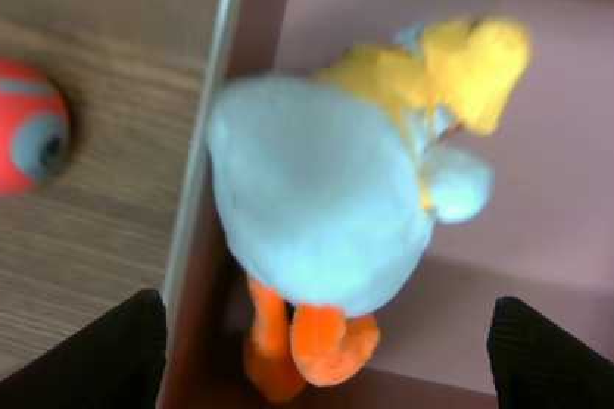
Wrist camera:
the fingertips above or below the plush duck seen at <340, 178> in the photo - Below
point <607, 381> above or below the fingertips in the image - Below
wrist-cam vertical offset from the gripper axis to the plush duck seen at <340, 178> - Up: 6 millimeters
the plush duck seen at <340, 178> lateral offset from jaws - Right: 3 millimeters
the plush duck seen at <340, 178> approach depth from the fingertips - 44 millimeters
